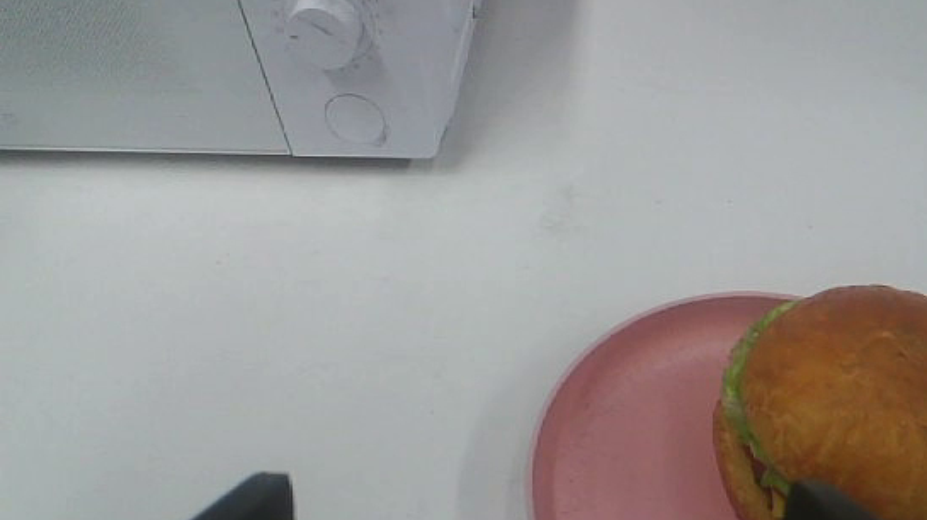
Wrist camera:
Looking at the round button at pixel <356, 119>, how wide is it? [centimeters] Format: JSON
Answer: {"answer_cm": 3}
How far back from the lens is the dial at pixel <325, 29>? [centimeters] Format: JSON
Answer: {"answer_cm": 44}
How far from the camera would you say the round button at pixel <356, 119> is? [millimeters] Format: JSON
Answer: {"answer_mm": 498}
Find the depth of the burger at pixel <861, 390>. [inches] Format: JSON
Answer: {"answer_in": 12}
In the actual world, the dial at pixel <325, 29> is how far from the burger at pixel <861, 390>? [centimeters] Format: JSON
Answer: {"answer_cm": 31}
